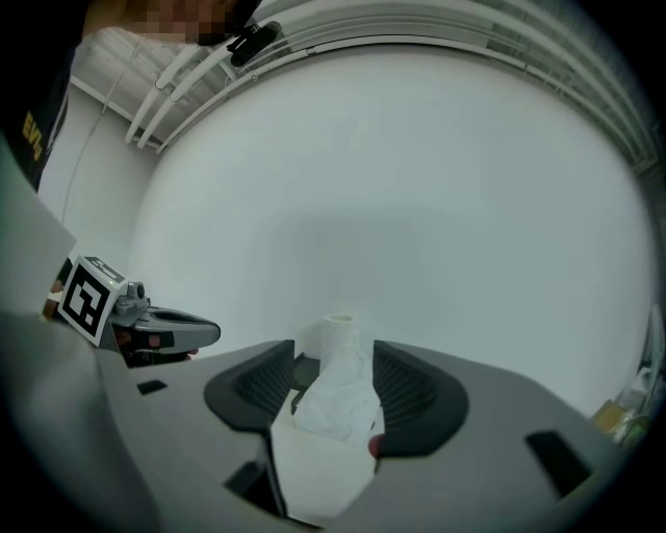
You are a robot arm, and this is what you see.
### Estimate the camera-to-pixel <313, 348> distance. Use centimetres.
29.3

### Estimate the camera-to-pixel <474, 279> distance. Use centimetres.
23.9

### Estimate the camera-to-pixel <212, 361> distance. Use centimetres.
4.9

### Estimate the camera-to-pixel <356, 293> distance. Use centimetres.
29.1

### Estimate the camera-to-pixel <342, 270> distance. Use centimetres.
30.4

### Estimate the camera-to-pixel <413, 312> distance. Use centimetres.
26.0

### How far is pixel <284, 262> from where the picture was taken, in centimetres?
33.8

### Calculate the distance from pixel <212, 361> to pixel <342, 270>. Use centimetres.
26.6

